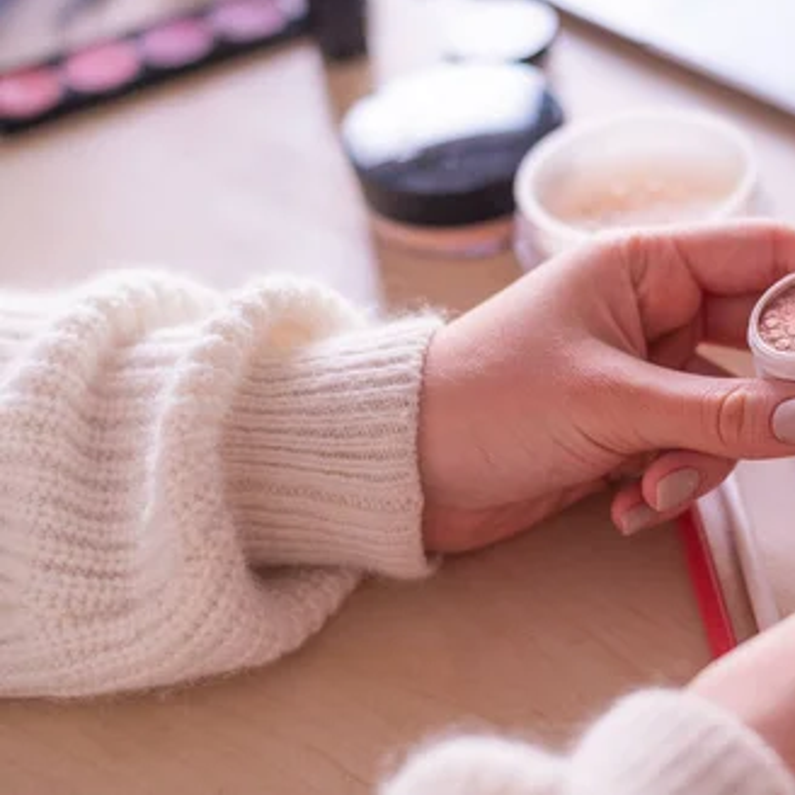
Question: longest dimension the cosmetic jar with cream seen at (631, 178)
Use a full sentence.
Answer: In real life, the cosmetic jar with cream seen at (631, 178) is about 6.8 cm long.

Question: What is the distance between the camera and the cosmetic jar with cream seen at (631, 178)? Use a full sentence.
Answer: Measured from the camera, the cosmetic jar with cream seen at (631, 178) is 66.6 cm away.

